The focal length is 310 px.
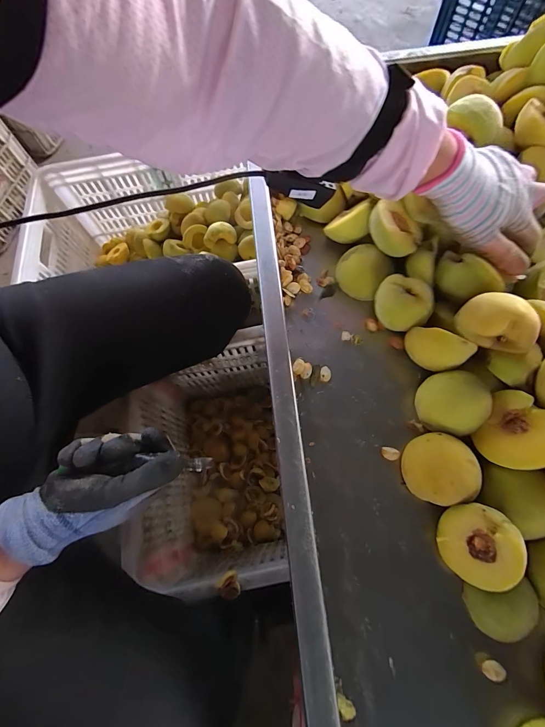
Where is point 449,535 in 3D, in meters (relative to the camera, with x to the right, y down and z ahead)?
(0.154, 0.151, 0.275)

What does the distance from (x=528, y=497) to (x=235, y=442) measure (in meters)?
0.505

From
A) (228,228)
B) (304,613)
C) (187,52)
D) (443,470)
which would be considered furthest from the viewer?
(228,228)

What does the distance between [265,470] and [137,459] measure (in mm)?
401

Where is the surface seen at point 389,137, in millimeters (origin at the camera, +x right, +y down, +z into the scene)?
(89, -171, 239)

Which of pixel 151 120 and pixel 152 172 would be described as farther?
pixel 152 172

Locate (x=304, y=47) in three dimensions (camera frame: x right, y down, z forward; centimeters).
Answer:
(1.9, -18.9, 18.9)

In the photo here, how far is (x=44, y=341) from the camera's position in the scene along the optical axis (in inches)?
14.11

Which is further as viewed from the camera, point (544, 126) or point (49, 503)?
point (544, 126)

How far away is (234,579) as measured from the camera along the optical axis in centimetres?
38.5

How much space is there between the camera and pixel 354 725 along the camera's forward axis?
243 millimetres

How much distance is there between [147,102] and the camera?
0.173 meters

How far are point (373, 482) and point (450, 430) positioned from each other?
0.290 ft

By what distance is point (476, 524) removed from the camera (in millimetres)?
263

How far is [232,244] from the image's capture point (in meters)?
0.670

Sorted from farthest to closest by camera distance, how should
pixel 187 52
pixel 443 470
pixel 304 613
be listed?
pixel 443 470
pixel 304 613
pixel 187 52

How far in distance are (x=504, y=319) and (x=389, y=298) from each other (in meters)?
0.100

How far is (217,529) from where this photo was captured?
1.984ft

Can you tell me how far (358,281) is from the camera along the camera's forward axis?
0.366 m

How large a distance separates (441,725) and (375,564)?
11.3 cm

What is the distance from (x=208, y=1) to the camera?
16.3cm

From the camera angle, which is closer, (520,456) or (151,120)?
(151,120)
